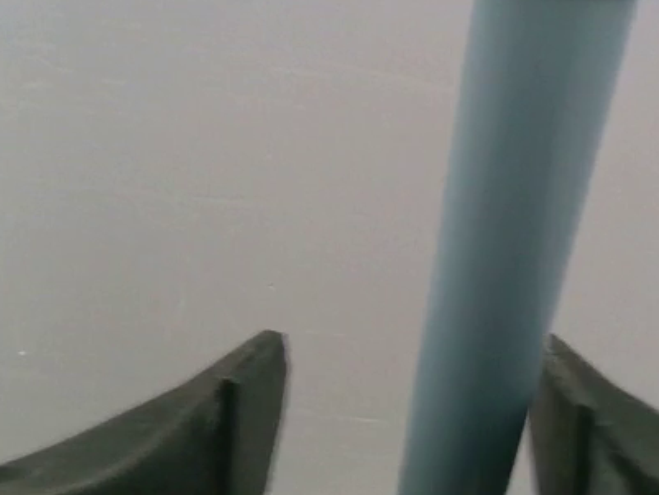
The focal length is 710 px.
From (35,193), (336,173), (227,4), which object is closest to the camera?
(227,4)

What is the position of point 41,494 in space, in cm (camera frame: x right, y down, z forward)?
(-2.5, 2.2, 6.8)

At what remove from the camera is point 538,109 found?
0.083 m

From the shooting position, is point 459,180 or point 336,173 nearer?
point 459,180

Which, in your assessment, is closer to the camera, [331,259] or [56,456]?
[56,456]

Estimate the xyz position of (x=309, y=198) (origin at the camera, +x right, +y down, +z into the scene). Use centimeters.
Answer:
(-0.8, -2.5, 37.0)

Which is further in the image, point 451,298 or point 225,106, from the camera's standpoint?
point 225,106

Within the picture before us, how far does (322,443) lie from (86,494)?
1.252ft

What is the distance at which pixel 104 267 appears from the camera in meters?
0.403

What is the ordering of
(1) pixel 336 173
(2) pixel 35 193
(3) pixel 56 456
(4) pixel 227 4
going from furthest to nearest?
1. (2) pixel 35 193
2. (1) pixel 336 173
3. (4) pixel 227 4
4. (3) pixel 56 456

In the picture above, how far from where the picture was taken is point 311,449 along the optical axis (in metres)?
0.441

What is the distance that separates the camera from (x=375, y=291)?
0.389 m

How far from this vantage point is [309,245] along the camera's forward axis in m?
0.382

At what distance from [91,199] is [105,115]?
0.047 m

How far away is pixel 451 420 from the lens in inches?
4.25

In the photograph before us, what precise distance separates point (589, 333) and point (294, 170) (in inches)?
7.26

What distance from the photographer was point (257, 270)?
393 mm

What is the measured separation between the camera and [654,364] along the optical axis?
0.387m

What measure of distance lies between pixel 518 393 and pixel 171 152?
0.293 m

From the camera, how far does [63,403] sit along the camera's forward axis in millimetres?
448

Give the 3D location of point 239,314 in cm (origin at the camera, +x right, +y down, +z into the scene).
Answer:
(-4.8, 3.7, 40.6)

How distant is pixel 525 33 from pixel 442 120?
26.7 cm

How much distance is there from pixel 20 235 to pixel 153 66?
12.2 centimetres
